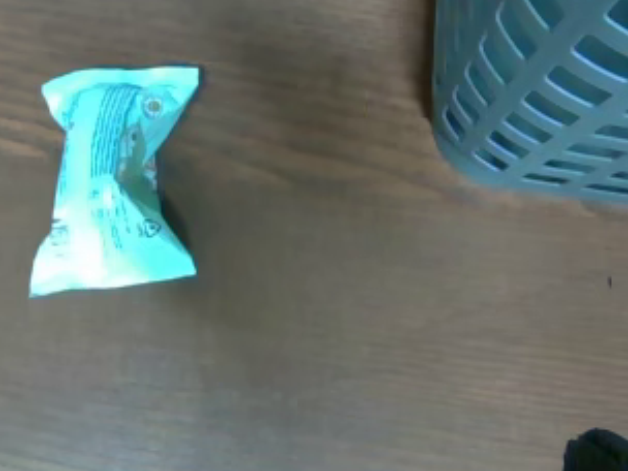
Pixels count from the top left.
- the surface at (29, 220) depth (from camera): 14 in.
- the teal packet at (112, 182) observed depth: 12 in.
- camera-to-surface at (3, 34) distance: 15 in.
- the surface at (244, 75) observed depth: 15 in.
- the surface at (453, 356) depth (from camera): 14 in.
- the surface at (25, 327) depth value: 13 in.
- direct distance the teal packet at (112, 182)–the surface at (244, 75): 5 in.
